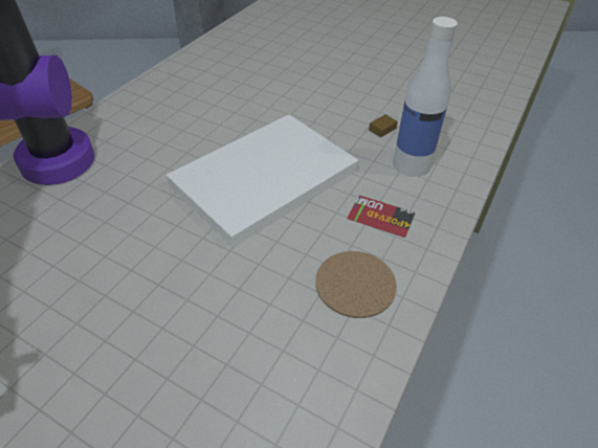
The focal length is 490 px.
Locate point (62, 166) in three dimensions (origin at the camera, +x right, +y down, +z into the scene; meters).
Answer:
(-0.346, -0.084, 0.706)

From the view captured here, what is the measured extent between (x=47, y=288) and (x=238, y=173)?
294mm

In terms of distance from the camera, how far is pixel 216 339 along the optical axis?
0.552 m

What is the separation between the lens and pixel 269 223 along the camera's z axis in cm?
67.4

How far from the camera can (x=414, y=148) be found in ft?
2.339

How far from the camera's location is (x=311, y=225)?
0.677m

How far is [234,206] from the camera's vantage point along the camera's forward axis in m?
0.668

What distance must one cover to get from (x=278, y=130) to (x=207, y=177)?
0.155m

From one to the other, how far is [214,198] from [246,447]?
1.091 feet

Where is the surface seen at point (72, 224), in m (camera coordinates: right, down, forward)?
(-0.313, 0.001, 0.670)

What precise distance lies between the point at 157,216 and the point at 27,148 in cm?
22.4

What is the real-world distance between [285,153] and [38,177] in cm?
36.6

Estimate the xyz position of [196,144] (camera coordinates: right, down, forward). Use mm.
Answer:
(-170, -131, 798)

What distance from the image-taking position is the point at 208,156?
0.743 meters

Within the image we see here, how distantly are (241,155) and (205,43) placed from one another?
42.9cm

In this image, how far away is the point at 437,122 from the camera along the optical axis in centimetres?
68.3

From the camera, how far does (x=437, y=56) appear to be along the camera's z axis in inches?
24.47

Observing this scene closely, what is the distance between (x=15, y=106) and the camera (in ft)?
2.084
